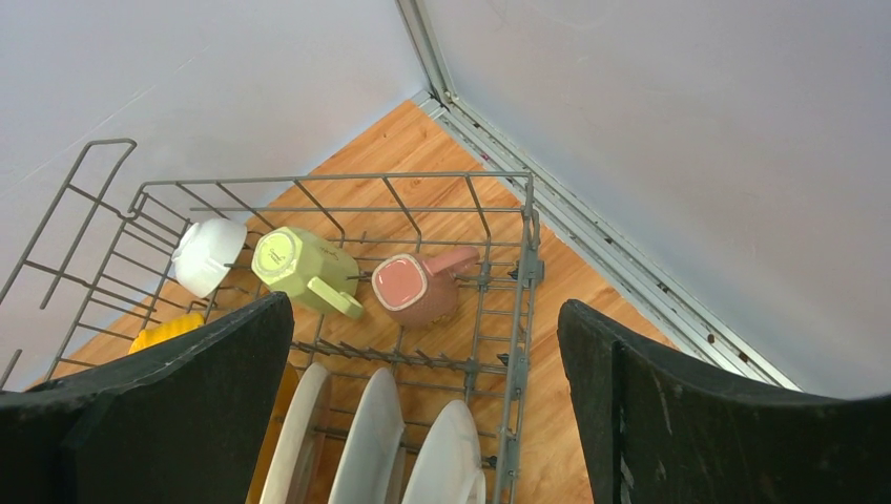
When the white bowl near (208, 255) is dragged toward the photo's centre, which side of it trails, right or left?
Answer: Left
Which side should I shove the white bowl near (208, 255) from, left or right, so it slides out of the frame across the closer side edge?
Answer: Right
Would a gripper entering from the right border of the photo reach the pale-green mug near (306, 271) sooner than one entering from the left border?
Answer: No
